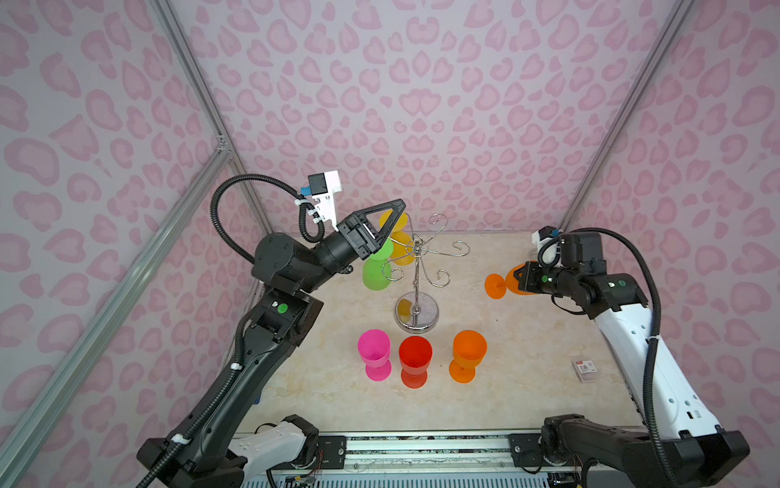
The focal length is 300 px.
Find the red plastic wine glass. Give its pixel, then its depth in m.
(415, 352), 0.752 m
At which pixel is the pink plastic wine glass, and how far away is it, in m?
(374, 347), 0.793 m
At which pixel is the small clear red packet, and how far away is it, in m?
(586, 370), 0.850 m
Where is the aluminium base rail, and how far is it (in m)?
(487, 460), 0.739 m
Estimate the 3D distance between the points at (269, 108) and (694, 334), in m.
1.255
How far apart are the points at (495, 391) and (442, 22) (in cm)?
97.0
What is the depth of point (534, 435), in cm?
76.7
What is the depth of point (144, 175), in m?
0.671
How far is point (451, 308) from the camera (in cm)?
100.8
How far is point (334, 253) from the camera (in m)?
0.462
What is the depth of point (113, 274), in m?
0.605
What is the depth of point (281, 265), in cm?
38.8
